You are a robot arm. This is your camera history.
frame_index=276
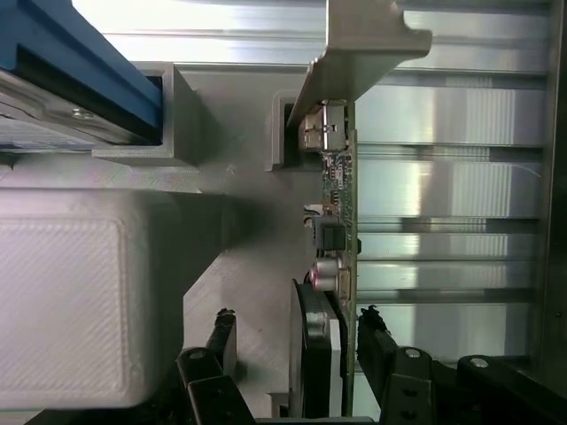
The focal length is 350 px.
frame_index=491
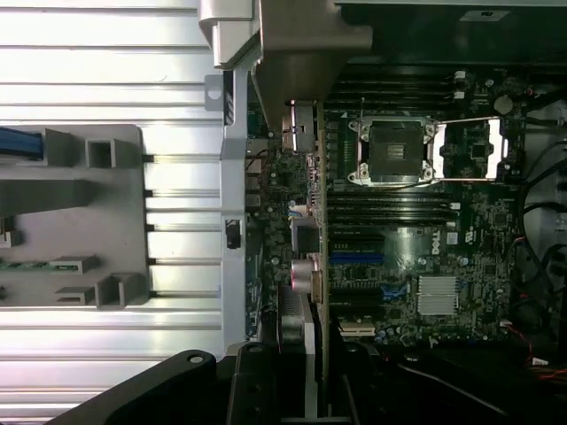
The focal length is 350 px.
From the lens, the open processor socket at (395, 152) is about 38 cm away.
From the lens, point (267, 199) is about 38 cm away.
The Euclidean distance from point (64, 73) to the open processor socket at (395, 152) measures 38 cm.
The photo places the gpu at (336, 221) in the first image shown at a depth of 12 cm.
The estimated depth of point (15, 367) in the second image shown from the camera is 42 cm.
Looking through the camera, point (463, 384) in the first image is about 9 cm away.
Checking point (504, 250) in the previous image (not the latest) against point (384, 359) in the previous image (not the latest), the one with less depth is point (384, 359) in the previous image (not the latest).
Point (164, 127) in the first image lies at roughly 14 cm from the camera.
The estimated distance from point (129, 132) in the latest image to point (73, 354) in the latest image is 28 cm.
